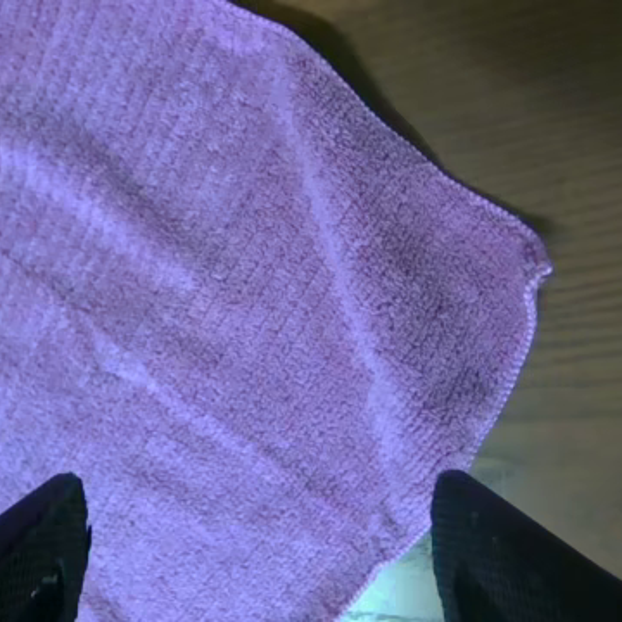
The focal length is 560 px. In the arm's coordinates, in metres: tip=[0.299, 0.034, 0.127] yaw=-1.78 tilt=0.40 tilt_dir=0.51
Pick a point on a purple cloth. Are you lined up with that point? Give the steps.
Purple cloth: pixel (163, 291)
Going straight down, the gripper lands at: (347, 352)
Offset right in the picture ≈ -0.080 m
Offset up in the picture ≈ 0.022 m
Picture right, in the arm's axes = (cos(yaw), sin(yaw)) = (cos(-1.78), sin(-1.78)) = (-0.208, -0.978)
Picture up, in the arm's axes = (-sin(yaw), cos(yaw)) = (0.978, -0.208)
Move = offset right · picture right + offset up · picture up = -0.080 · (-0.208, -0.978) + 0.022 · (0.978, -0.208) = (0.038, 0.074) m
Target = tip + move = (0.299, 0.034) + (0.038, 0.074) = (0.337, 0.108) m
Distance to move = √(0.038² + 0.074²) = 0.083 m
Lined up (within 0.02 m)? 0.083 ≥ 0.02, so no
